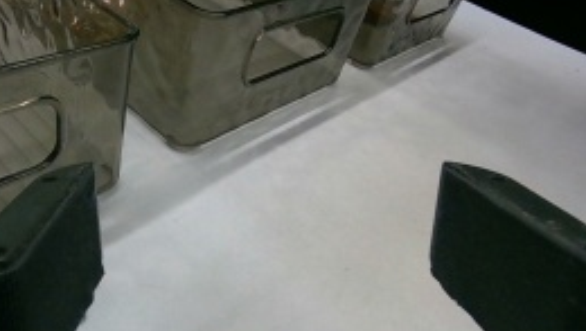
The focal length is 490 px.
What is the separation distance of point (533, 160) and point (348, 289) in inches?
7.57

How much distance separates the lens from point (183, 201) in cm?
21.9

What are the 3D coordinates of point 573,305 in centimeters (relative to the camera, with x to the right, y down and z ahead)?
(3.8, 1.9, 7.3)

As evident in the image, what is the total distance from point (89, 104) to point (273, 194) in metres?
0.103

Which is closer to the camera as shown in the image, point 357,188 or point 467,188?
point 467,188

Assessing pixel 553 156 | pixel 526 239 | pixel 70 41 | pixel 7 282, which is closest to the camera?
pixel 7 282

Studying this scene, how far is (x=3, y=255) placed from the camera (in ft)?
0.204

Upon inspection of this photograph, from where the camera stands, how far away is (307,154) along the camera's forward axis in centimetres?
27.4

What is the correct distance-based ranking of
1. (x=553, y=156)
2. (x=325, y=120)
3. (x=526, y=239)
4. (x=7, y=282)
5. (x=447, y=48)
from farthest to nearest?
(x=447, y=48) > (x=553, y=156) > (x=325, y=120) > (x=526, y=239) > (x=7, y=282)

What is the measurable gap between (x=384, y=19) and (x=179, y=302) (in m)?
0.255

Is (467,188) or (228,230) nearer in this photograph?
(467,188)

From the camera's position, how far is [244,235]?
8.48 inches

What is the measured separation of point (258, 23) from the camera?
0.224m

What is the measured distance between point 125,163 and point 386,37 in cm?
22.1

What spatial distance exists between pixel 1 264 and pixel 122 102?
0.431 feet

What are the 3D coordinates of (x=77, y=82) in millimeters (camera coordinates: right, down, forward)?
(-73, -28, 157)

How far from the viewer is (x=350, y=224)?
241mm

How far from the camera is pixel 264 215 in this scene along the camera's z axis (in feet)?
0.748

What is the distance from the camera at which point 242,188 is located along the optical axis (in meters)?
0.238

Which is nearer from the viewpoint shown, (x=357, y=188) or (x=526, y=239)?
(x=526, y=239)

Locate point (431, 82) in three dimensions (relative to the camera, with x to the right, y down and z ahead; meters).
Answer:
(0.104, -0.064, 0.390)

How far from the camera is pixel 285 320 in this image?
0.618 ft

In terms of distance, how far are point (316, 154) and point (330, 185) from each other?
2.6 cm
